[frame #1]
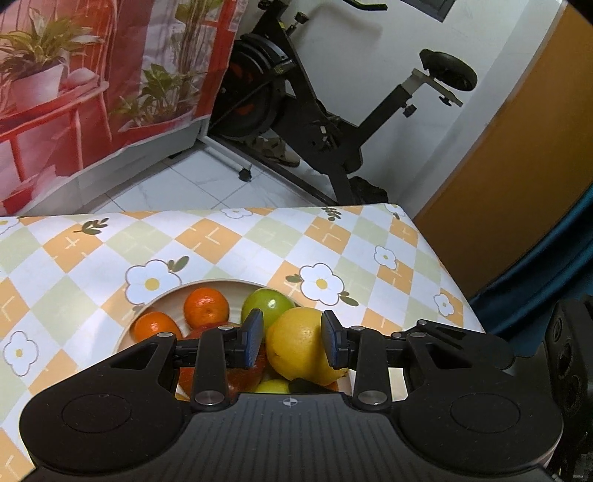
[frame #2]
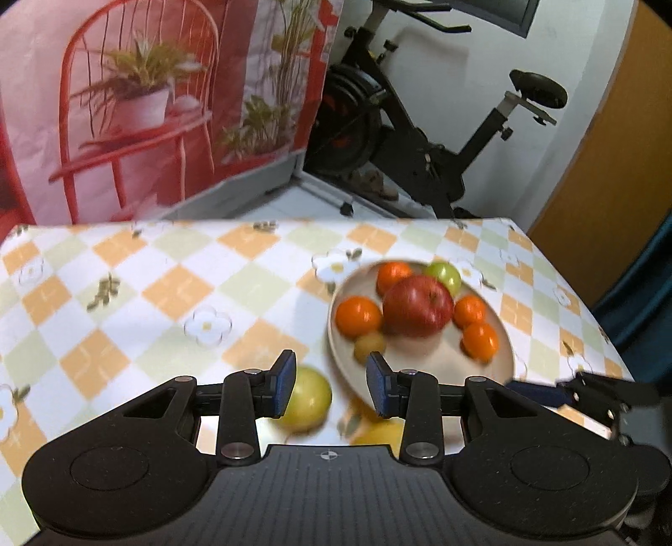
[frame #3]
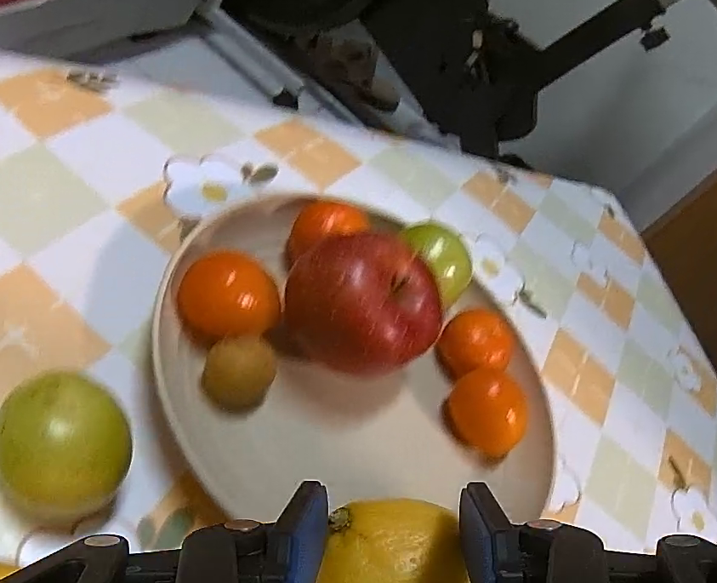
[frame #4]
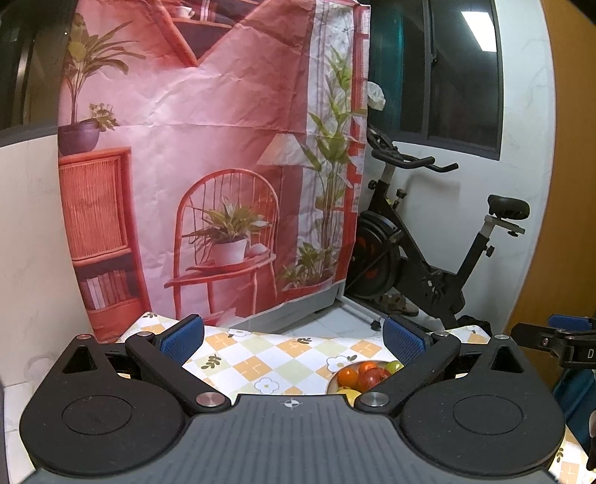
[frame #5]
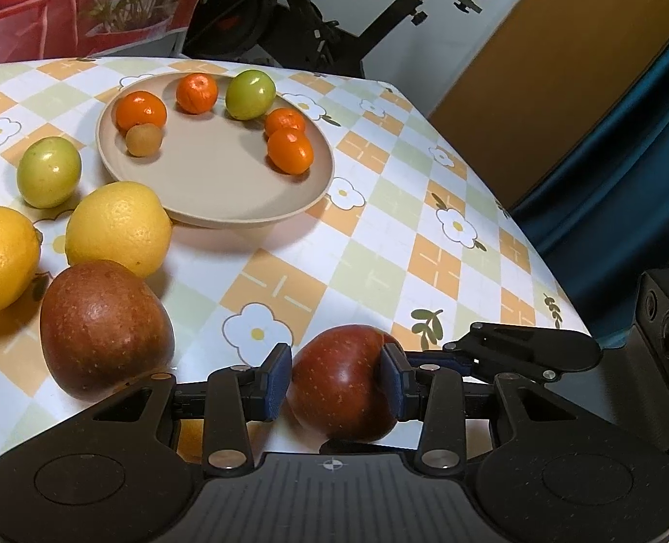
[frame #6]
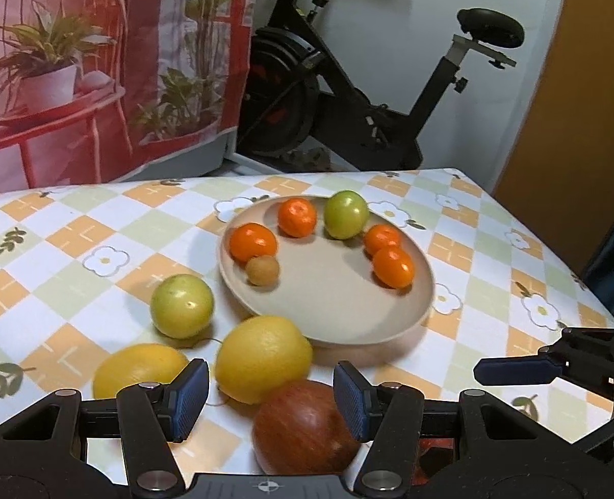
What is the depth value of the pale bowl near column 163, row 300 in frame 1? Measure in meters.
0.210 m
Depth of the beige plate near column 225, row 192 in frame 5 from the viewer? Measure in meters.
0.259 m
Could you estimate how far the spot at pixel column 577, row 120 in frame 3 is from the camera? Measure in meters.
1.370 m
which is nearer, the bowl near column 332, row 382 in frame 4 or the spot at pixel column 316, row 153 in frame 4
The bowl near column 332, row 382 in frame 4
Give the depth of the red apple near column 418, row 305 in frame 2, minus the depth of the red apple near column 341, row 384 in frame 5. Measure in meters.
0.118 m
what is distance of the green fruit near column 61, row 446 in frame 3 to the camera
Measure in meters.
0.172 m
